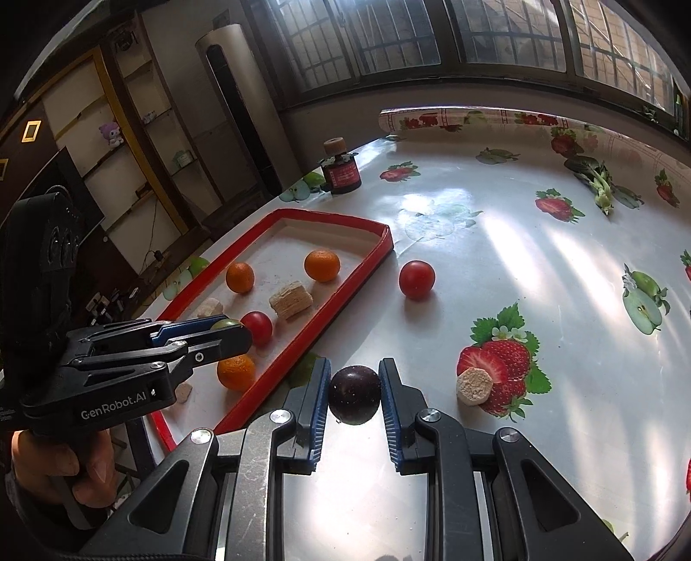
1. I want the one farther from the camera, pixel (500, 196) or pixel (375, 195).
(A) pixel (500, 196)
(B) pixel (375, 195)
(B) pixel (375, 195)
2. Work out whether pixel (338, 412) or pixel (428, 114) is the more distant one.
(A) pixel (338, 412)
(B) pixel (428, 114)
(B) pixel (428, 114)
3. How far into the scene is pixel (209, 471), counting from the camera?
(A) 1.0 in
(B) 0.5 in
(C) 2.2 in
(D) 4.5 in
(C) 2.2 in
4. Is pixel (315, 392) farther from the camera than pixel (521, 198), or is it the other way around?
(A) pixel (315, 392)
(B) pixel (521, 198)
(B) pixel (521, 198)
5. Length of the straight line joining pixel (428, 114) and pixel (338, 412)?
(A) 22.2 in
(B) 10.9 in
(A) 22.2 in
